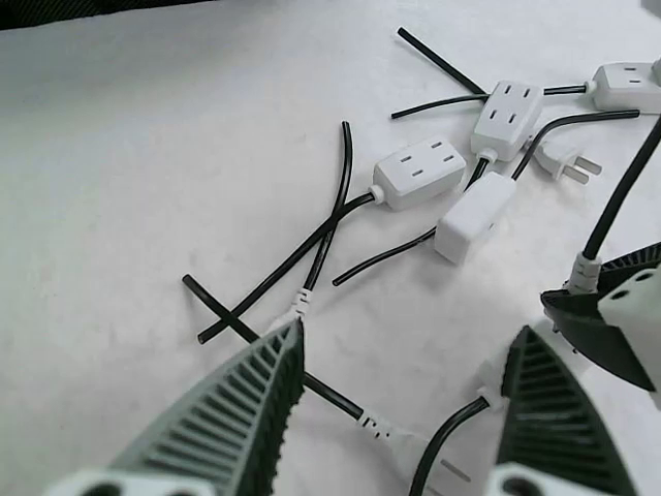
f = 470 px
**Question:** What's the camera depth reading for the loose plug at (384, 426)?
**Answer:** 18.7 centimeters

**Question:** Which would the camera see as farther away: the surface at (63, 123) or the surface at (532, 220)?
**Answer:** the surface at (63, 123)

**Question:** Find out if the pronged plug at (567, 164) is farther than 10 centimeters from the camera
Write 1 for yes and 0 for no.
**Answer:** 1

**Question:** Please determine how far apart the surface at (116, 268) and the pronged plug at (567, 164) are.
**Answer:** 23.9 centimeters

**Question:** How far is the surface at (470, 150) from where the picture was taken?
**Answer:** 26.9 centimeters

